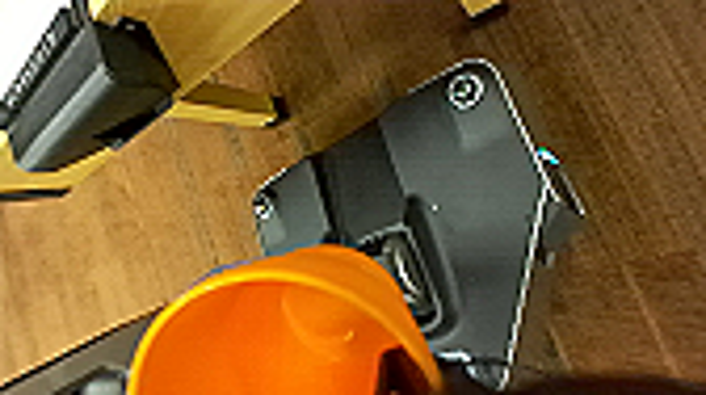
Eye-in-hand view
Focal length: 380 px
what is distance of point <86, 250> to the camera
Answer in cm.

I'd estimate 211.5 cm.

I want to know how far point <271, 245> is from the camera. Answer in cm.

Maybe 90.4 cm.

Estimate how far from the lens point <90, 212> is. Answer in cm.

I'd estimate 204.1 cm.

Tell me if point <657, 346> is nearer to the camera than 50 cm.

No

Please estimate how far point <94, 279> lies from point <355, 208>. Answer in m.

That's roughly 1.984 m.

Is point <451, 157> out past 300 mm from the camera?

Yes

